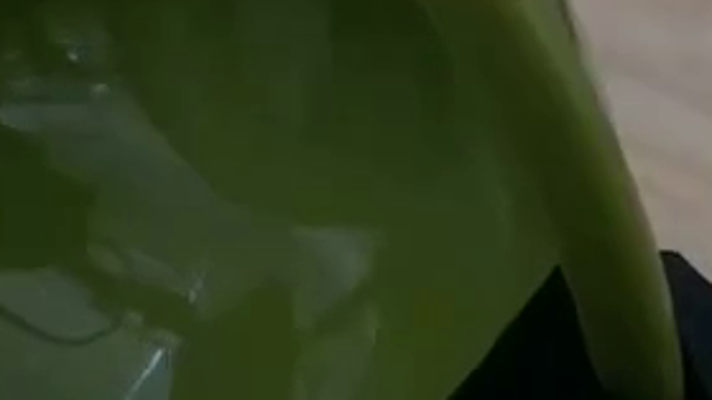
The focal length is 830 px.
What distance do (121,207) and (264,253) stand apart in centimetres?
2.9

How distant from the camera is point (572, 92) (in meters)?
0.07

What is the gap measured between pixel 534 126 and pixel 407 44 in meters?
0.07

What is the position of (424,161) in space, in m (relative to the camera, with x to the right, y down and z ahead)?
(0.012, -0.006, 0.139)

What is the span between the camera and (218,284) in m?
0.17

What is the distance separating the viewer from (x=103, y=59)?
165mm

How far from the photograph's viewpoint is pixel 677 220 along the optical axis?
13.95 inches

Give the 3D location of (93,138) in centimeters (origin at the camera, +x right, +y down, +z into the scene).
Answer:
(-4.8, -1.2, 16.8)

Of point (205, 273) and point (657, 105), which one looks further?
point (657, 105)

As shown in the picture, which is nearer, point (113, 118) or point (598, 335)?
point (598, 335)

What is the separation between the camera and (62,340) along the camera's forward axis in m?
0.17

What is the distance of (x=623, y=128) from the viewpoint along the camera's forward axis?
0.38 m

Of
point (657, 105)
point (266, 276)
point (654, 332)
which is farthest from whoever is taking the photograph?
point (657, 105)

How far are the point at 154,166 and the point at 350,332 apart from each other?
50 mm

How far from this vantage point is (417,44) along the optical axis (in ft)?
0.44

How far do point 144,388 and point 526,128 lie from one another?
0.391ft

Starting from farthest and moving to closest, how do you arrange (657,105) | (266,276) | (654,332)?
(657,105) > (266,276) > (654,332)

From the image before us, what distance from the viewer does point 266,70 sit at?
15.3cm

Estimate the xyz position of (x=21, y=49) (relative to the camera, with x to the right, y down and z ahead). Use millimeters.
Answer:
(-60, -28, 167)

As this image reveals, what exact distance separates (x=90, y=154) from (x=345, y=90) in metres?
0.05

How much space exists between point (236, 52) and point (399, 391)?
6.6 cm

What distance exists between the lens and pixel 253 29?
15.1cm

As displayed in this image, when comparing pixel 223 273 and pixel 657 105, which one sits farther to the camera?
pixel 657 105
